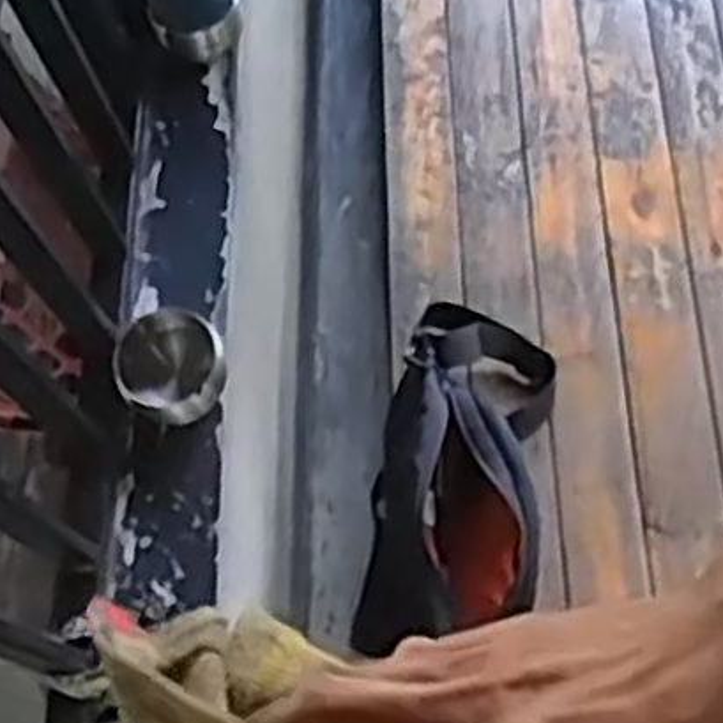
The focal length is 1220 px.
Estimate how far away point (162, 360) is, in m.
1.07
